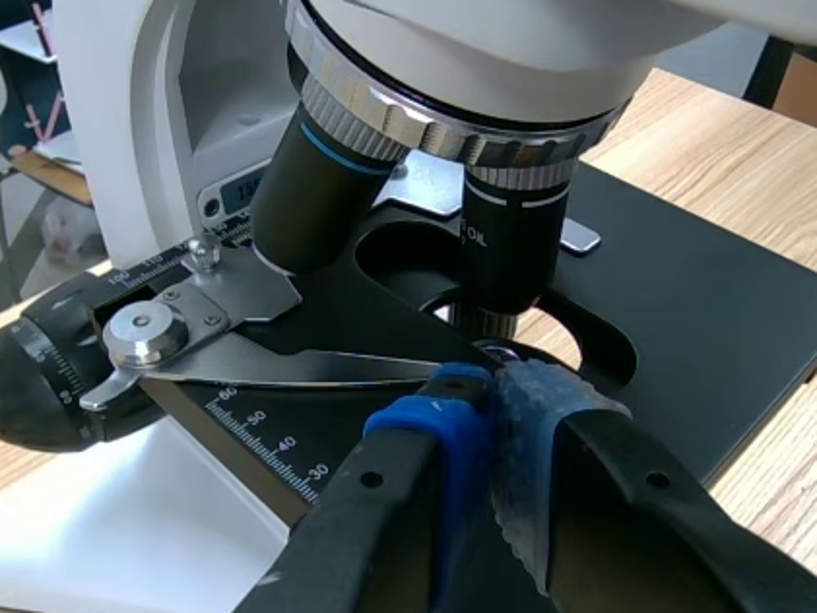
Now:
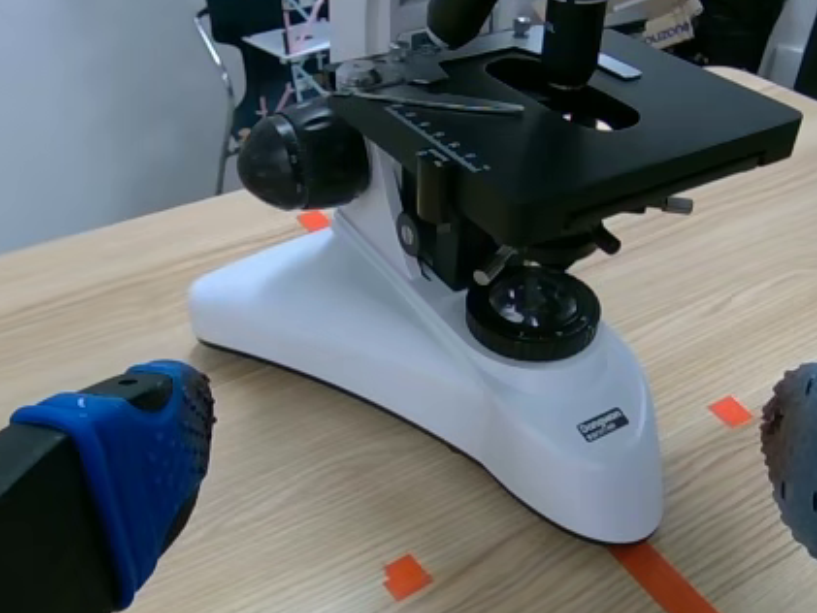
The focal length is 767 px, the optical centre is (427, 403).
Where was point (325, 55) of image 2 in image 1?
hidden
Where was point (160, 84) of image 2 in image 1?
out of view
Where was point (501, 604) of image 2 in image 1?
out of view
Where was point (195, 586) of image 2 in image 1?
out of view
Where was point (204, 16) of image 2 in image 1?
out of view
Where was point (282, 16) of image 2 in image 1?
[30, 6]
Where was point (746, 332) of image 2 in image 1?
hidden
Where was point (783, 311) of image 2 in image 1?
hidden
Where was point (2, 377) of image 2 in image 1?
out of view
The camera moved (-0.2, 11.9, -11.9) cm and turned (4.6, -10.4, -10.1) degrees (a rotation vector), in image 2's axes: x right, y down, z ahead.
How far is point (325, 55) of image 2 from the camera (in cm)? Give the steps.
Match in image 1: hidden, so can't triangulate
Depth by eye ≈ 124.1 cm
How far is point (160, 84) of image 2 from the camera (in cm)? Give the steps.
Match in image 1: out of view, so can't triangulate
Depth by eye ≈ 141.8 cm
